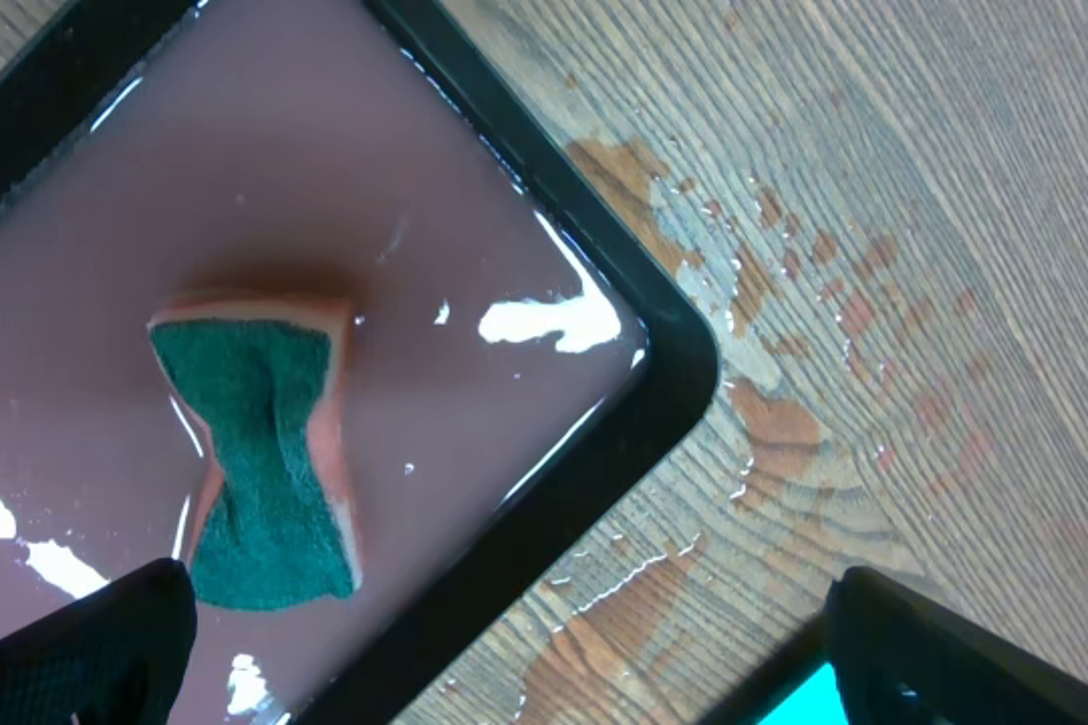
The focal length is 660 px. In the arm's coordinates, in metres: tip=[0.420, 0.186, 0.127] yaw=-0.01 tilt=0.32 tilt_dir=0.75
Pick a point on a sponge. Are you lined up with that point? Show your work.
Sponge: pixel (248, 349)
Where the gripper would land: (418, 377)
Error right in the image ≈ -0.048 m
Error up in the image ≈ 0.017 m
Image right, in the arm's axes = (cos(yaw), sin(yaw)) = (cos(-0.01), sin(-0.01)) = (1.000, -0.010)
Image up, in the arm's axes = (-sin(yaw), cos(yaw)) = (0.010, 1.000)
Move = error right × image right + error up × image up = -0.048 × (1.000, -0.010) + 0.017 × (0.010, 1.000) = (-0.048, 0.017) m
Goal = tip + move = (0.420, 0.186) + (-0.048, 0.017) = (0.372, 0.203) m
Distance to move = √((-0.048)² + 0.017²) = 0.051 m
Lined up (within 0.02 m)? 0.051 ≥ 0.02, so no
